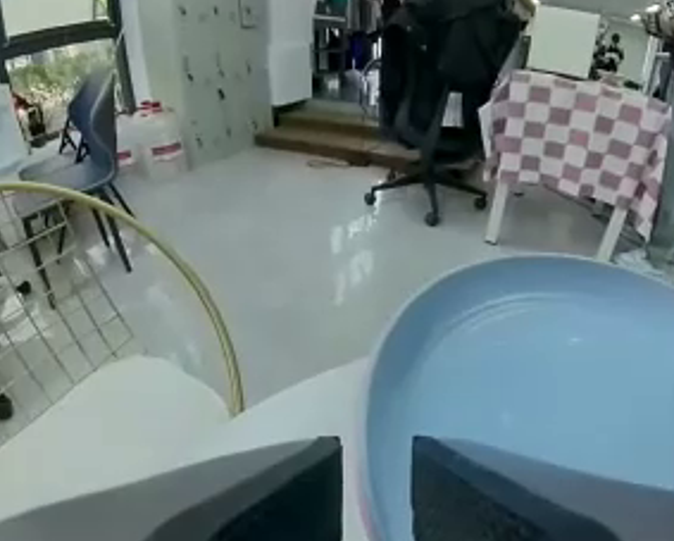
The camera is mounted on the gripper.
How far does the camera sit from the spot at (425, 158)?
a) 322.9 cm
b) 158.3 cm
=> b) 158.3 cm
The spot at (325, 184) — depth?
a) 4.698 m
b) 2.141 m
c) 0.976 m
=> b) 2.141 m
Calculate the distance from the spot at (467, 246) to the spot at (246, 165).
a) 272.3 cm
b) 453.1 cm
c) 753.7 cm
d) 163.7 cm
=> d) 163.7 cm
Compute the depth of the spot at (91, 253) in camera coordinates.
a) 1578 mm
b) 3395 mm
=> a) 1578 mm
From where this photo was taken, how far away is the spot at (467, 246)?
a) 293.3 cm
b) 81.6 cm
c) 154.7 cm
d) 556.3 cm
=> c) 154.7 cm
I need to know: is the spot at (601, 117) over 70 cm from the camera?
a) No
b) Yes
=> b) Yes
